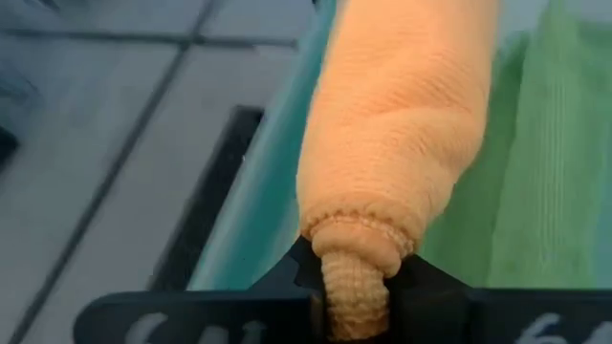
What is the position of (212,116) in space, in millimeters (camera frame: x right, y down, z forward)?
(-435, -267, 1400)

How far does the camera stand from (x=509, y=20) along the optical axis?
19.6cm

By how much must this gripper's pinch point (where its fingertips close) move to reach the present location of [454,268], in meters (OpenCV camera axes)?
(0.067, 0.030, 0.052)

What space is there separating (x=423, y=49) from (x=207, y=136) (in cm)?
136.1

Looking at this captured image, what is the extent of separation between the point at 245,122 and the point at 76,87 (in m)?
1.851

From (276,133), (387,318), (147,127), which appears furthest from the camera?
(147,127)

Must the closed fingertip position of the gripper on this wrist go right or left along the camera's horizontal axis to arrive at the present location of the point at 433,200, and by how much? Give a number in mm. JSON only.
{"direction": "right", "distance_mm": 24}

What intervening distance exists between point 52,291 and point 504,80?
1713 millimetres

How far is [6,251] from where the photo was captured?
1.469 m

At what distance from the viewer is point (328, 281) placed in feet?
0.208

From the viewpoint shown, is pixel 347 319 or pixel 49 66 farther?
pixel 49 66

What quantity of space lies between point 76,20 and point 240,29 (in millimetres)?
1413

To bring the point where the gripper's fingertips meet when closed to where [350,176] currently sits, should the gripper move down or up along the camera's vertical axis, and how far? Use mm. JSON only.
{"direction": "up", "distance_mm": 19}

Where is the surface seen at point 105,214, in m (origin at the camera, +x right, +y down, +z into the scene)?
(-0.907, 0.176, 1.371)

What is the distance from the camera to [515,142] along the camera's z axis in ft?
0.514

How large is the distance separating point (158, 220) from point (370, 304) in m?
1.367

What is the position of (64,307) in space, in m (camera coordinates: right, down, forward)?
(-0.988, 0.535, 1.238)

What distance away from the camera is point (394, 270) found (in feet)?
0.216

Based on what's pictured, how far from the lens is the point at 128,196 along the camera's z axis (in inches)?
53.95

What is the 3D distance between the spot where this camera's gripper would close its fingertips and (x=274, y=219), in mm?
111

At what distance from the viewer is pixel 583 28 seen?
0.162m

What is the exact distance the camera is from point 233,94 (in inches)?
55.54

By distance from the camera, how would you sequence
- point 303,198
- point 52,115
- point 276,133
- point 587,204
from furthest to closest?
point 52,115
point 276,133
point 587,204
point 303,198

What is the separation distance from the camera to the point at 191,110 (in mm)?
1461

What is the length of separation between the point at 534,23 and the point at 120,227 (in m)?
1.499

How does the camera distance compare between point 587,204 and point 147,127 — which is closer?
point 587,204

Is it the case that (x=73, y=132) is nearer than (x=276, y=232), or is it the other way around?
(x=276, y=232)
